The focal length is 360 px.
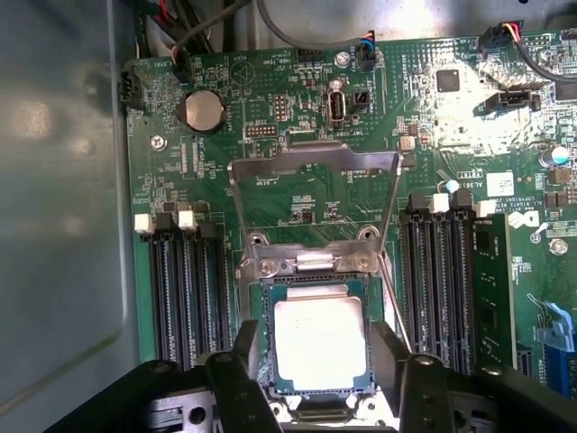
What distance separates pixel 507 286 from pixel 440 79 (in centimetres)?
10.3

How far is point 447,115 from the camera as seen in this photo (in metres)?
0.176

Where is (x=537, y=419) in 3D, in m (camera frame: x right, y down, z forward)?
(0.056, 0.045, 0.079)

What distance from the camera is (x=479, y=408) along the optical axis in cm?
9.1

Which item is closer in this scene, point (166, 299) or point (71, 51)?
point (71, 51)

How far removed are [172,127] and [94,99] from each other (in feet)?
0.121

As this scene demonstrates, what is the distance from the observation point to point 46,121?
12.4 cm

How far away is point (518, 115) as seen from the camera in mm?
175

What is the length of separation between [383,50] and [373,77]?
0.048 ft

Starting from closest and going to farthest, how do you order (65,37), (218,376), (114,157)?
(218,376), (65,37), (114,157)

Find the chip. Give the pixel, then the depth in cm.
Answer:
(317, 341), 16.9 cm

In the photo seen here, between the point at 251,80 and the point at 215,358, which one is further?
the point at 251,80

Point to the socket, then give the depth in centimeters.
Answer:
(311,282), 17.2 centimeters

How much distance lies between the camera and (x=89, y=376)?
142 mm

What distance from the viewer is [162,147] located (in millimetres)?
180

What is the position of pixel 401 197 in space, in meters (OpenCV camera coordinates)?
(0.056, -0.012, 0.176)

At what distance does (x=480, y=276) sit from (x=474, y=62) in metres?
0.106

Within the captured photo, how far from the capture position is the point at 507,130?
175 millimetres

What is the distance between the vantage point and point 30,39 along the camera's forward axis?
11.8cm
